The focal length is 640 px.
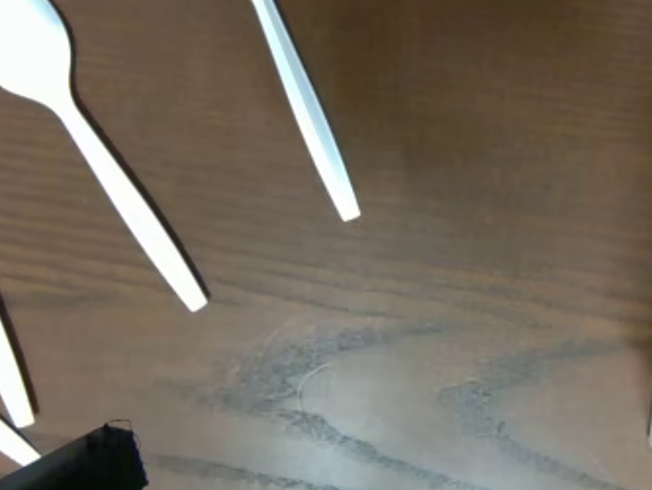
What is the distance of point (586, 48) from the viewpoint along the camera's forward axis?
0.26 metres

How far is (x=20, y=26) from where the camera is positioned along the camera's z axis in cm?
28.4

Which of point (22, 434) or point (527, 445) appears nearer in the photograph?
point (527, 445)

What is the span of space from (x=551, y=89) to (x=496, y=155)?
0.120ft

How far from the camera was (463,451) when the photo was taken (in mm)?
275

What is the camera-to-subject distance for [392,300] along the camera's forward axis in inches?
10.78

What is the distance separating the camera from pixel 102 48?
0.924ft

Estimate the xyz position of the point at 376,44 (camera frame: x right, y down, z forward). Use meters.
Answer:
(0.022, -0.084, 0.266)

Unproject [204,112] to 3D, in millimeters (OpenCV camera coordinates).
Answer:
(-49, -56, 278)

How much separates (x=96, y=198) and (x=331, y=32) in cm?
12.1

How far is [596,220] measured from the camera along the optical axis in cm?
25.9

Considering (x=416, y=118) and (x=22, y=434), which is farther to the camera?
(x=22, y=434)

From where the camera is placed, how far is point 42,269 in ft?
0.96

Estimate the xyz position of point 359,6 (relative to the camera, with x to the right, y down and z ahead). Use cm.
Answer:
(1.5, -10.0, 26.6)

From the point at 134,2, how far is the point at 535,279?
205 mm

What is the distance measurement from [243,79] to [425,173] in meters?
0.09

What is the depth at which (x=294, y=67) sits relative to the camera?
27.1 centimetres

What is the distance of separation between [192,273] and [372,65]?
11.7 centimetres

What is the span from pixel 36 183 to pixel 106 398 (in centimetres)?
9.6

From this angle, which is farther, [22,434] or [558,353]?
[22,434]

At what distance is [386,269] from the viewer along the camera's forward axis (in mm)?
273
